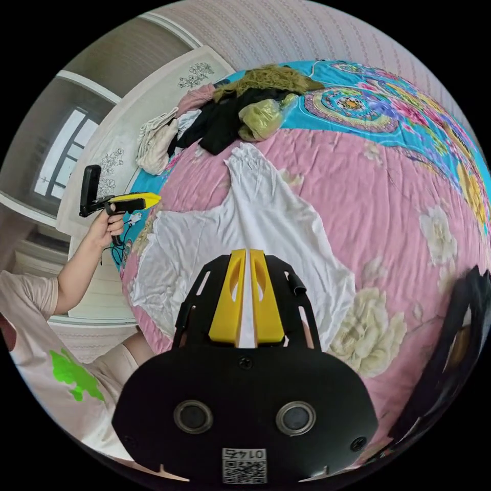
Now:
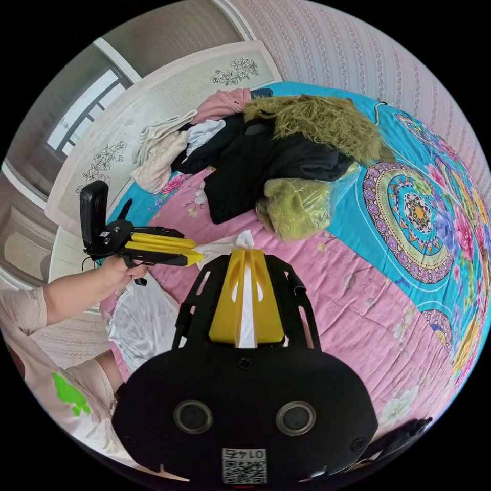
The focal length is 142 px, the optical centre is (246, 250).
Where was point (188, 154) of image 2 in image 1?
[180, 136]
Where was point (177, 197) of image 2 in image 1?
[181, 162]
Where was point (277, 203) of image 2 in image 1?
[247, 115]
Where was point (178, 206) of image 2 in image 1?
[184, 164]
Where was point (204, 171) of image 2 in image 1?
[197, 141]
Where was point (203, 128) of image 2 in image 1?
[186, 116]
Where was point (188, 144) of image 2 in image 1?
[179, 129]
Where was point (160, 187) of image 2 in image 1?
[163, 167]
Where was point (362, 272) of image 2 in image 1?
[318, 134]
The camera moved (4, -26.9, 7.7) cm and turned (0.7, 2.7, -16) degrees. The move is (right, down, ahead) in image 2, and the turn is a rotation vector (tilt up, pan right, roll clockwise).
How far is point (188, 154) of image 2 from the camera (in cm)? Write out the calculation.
Match in image 1: (180, 136)
Lens distortion: too large to triangulate
Estimated depth ≈ 45.5 cm
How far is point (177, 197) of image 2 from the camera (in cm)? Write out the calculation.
Match in image 1: (181, 162)
Lens distortion: too large to triangulate
Estimated depth ≈ 44.5 cm
